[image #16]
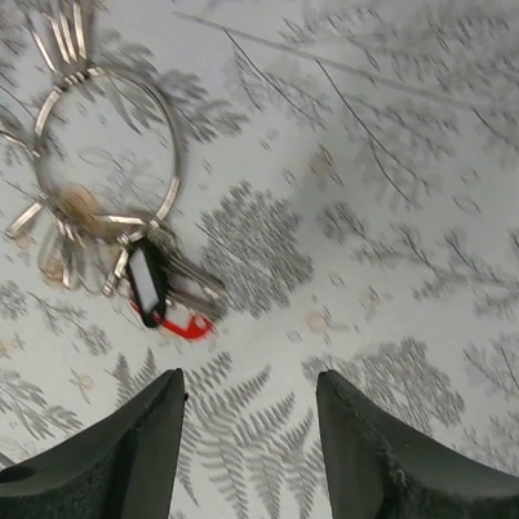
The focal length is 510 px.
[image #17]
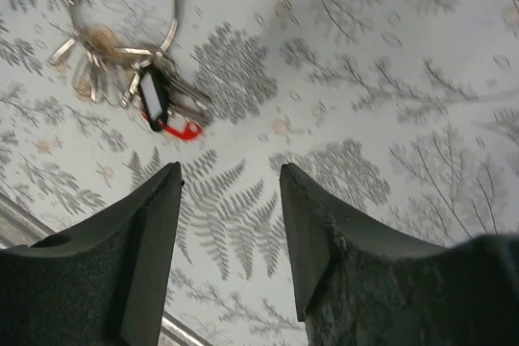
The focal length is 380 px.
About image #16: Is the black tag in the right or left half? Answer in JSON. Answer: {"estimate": "left"}
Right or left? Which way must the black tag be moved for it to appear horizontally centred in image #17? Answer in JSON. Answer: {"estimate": "right"}
